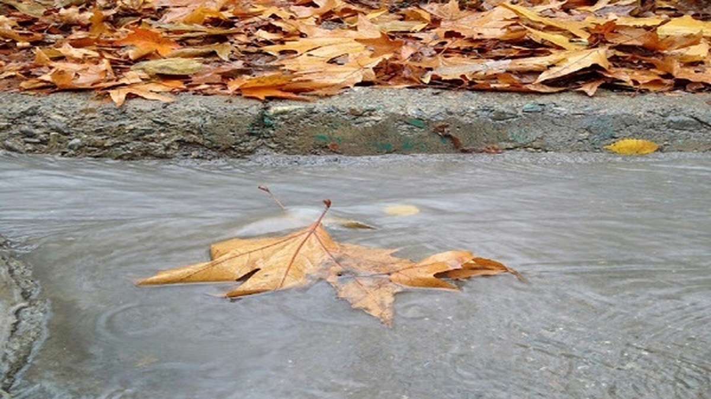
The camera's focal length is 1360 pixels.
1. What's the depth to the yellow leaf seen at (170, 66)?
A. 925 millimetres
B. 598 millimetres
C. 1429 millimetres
C
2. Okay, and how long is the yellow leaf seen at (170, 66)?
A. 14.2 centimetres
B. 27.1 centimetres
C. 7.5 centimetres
C
